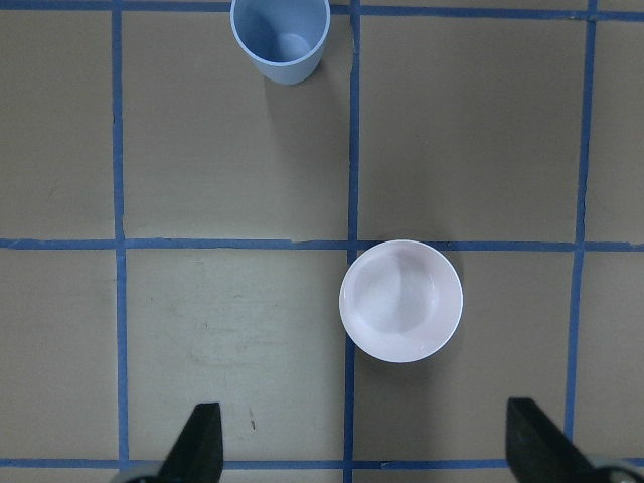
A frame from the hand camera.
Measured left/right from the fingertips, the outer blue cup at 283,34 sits 0.054 m left.
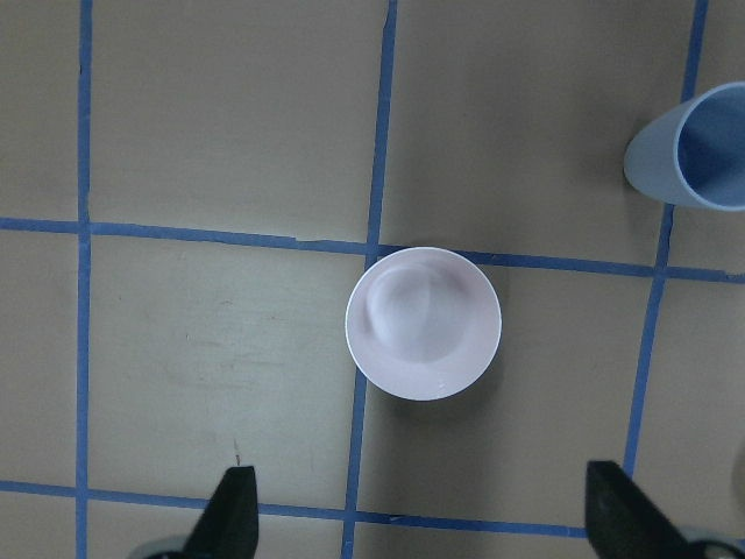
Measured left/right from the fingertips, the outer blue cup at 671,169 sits 0.176 m right.
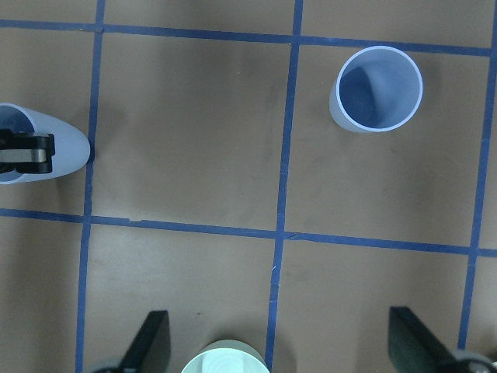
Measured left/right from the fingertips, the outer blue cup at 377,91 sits 0.133 m right.
